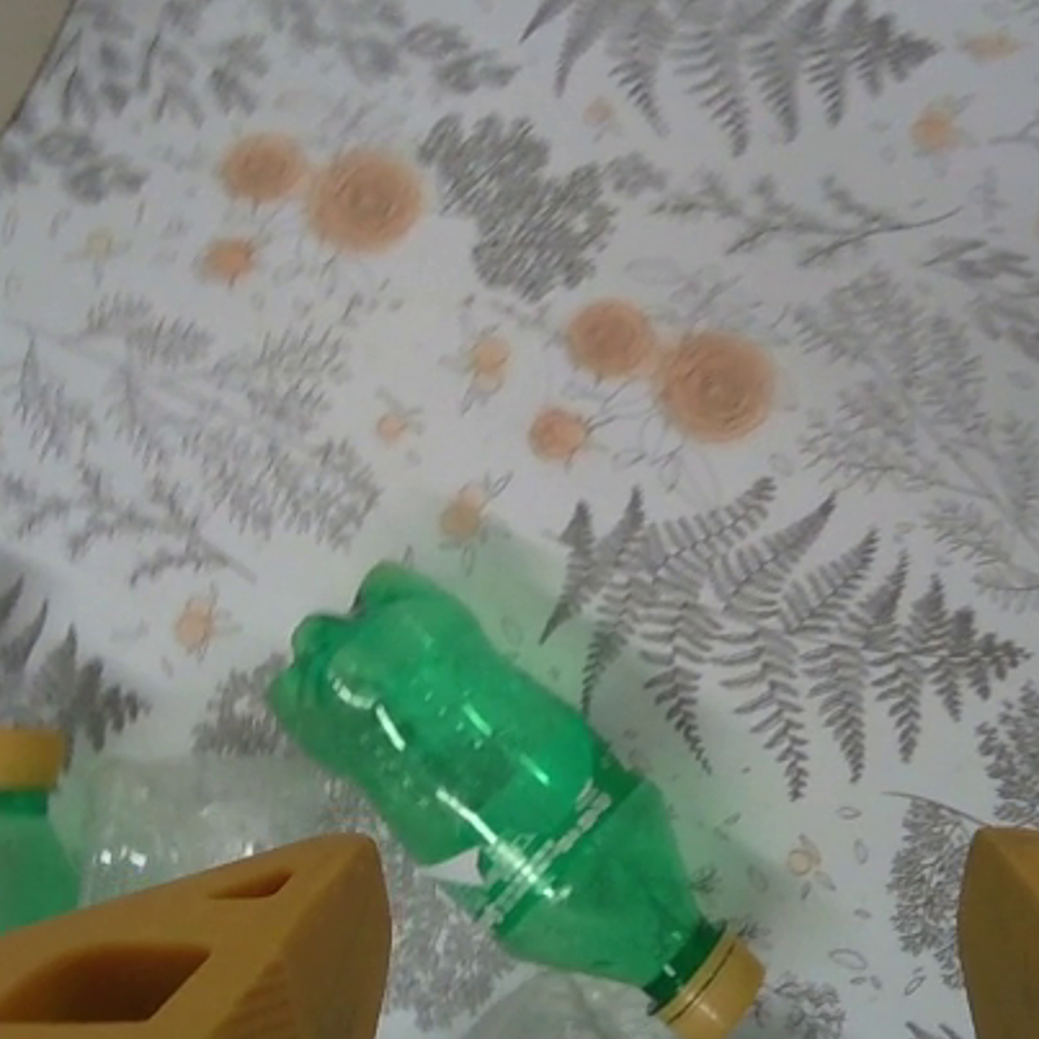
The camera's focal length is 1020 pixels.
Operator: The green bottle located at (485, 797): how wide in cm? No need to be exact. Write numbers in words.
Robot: Six centimetres
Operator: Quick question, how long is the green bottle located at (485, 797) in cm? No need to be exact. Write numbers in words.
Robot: Sixteen centimetres
